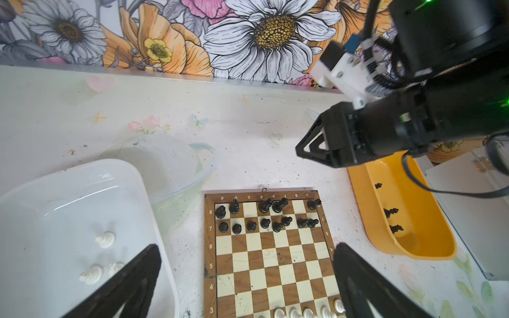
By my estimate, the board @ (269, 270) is 11.5 inches from the camera.
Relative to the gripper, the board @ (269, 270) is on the right.
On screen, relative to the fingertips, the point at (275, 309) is lower.
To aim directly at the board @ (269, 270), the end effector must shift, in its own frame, down.
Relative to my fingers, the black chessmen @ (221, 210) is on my left.
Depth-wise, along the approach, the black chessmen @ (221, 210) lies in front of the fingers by 6.5 inches.
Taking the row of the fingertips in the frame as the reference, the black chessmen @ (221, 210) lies above it.
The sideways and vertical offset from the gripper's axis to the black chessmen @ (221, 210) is 1.6 inches to the left and 4.9 inches down.
